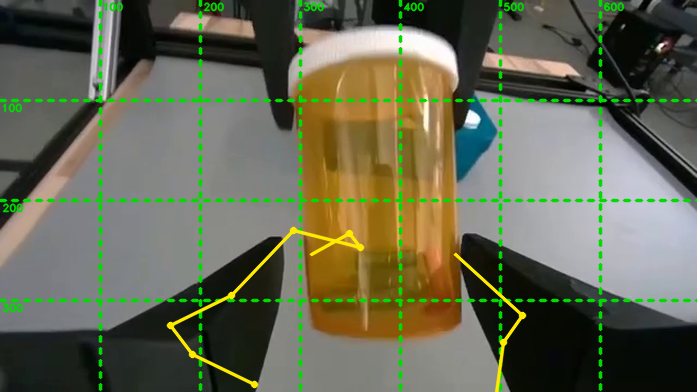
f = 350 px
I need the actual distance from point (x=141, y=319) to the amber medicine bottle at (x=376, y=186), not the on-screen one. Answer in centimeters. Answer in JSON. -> {"value_cm": 5.3}
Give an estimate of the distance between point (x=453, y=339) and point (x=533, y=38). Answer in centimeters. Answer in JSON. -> {"value_cm": 359.1}
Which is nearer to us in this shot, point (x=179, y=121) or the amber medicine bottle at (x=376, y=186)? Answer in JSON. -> {"value": "amber medicine bottle at (x=376, y=186)"}
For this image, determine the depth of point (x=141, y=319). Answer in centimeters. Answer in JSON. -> {"value_cm": 6.2}
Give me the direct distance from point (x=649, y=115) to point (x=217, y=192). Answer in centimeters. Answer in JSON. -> {"value_cm": 311.7}
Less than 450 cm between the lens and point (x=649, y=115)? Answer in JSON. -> {"value": true}
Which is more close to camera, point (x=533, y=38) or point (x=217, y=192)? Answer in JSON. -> {"value": "point (x=217, y=192)"}
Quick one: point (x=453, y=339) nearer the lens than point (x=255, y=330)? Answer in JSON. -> {"value": false}
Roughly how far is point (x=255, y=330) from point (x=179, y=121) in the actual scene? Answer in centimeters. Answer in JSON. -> {"value_cm": 37.4}
